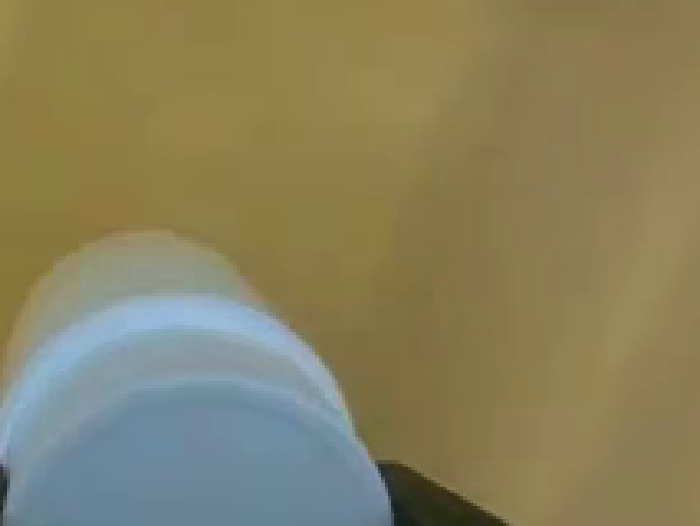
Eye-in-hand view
> How far back from the lens is the surface at (215, 31)? (Unit: millimeters) No need to be exact.
175 millimeters
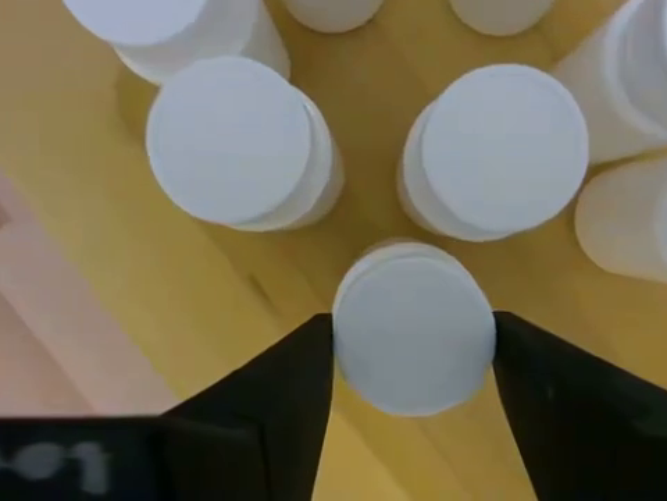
> How far back from the lens is the surface at (660, 177)? (Unit: millimeters) No need to be exact.
111 millimeters
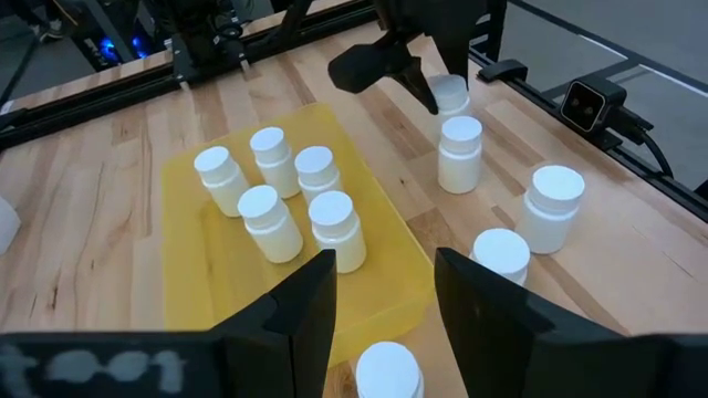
> How far back from the lens is the surface at (520, 364)? (Unit: millimeters) No need to be exact.
60 millimeters
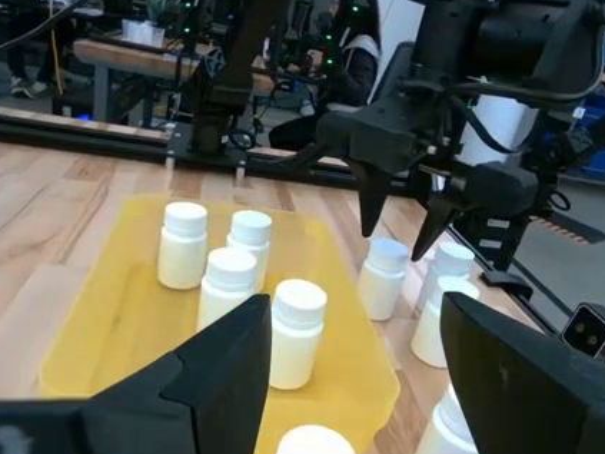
> How far back from the lens is the surface at (454, 364)? (Unit: millimeters) No need to be exact.
95 millimeters
